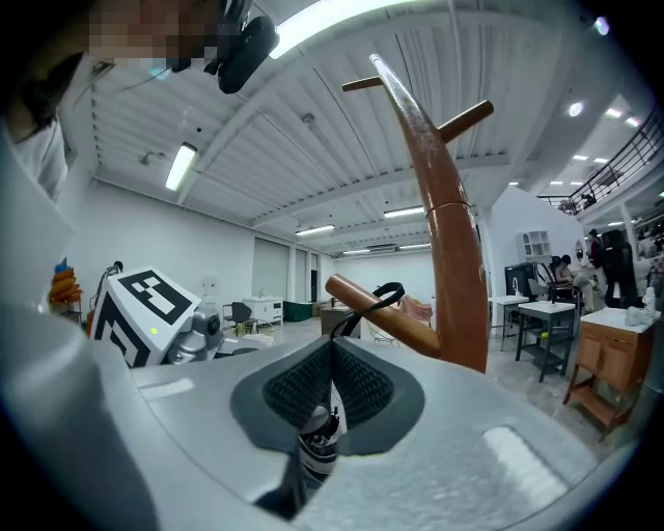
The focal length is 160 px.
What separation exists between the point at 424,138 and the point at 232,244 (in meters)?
4.34

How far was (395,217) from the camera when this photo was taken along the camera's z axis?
3824 mm

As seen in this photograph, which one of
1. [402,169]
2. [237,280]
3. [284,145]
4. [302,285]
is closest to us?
[284,145]

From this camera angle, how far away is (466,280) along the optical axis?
7.3 cm

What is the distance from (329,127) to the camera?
4.818 ft

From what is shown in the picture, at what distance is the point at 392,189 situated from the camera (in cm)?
263.0

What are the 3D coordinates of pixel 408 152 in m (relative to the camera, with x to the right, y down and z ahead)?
(1.044, -1.461, 1.757)

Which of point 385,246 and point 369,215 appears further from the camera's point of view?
point 385,246

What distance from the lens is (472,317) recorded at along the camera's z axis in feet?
0.22

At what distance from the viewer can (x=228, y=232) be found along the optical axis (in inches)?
138.28

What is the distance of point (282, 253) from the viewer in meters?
5.13

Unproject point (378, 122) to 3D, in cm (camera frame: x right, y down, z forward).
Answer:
(52.2, -153.5, 137.5)

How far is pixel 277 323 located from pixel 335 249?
2927 millimetres

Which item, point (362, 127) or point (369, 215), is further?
point (369, 215)

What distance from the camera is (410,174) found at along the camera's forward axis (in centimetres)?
202.6

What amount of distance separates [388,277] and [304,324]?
3.08 m

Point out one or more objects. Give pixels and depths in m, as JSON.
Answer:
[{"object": "wooden peg", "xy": [400, 323], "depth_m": 0.106}]

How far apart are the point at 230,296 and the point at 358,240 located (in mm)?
4025
